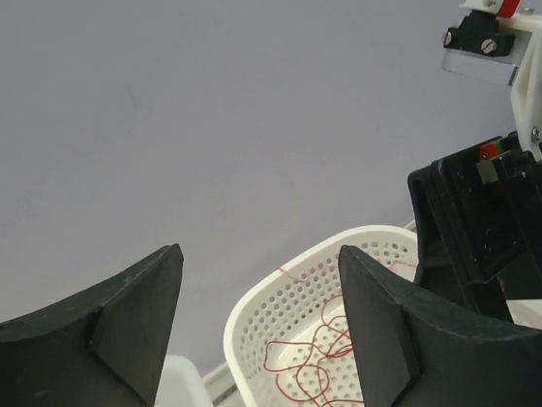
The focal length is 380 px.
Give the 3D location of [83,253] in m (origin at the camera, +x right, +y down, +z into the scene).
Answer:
(-0.162, 0.043, 0.326)

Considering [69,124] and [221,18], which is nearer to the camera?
[69,124]

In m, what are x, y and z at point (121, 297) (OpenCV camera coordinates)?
(-0.037, 0.023, 0.092)

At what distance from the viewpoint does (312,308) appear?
1.485ft

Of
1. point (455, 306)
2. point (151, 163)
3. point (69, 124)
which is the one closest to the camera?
point (455, 306)

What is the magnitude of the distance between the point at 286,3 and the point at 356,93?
0.128m

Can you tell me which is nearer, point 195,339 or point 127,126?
point 127,126

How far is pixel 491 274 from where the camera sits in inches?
5.53

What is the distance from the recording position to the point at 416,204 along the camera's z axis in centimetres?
15.6

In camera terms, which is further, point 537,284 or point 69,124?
point 69,124

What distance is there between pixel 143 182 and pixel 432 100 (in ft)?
1.236

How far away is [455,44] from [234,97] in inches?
8.52

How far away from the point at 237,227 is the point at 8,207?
0.664 feet

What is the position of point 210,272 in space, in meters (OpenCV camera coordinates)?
(-0.065, 0.074, 0.406)

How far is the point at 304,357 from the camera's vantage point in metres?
0.421

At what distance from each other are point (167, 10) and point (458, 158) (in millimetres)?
249

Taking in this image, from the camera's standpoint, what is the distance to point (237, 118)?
0.358 m

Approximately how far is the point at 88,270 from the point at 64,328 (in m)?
0.293

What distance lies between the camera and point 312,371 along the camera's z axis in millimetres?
405

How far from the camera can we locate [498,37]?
0.152 metres

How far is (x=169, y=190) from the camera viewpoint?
0.347 m

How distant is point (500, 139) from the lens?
15.3 centimetres

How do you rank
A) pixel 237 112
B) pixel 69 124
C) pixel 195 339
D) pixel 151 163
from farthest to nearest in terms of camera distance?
pixel 195 339 > pixel 237 112 > pixel 151 163 > pixel 69 124
